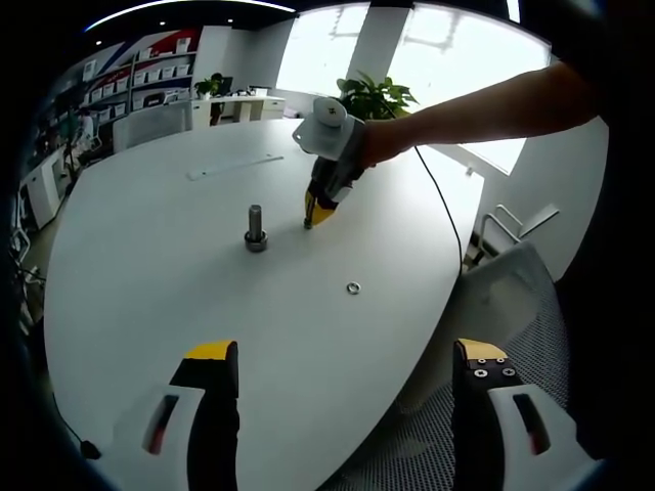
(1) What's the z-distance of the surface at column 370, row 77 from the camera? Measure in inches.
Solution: 92.9 in.
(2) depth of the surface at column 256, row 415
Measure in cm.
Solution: 14.7 cm.
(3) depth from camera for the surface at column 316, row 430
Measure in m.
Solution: 0.151 m.
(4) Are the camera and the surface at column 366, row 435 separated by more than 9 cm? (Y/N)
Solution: Y.
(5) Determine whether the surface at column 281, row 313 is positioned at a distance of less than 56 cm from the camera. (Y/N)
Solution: Y.
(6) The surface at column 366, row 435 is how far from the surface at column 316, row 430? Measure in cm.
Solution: 5.0 cm.
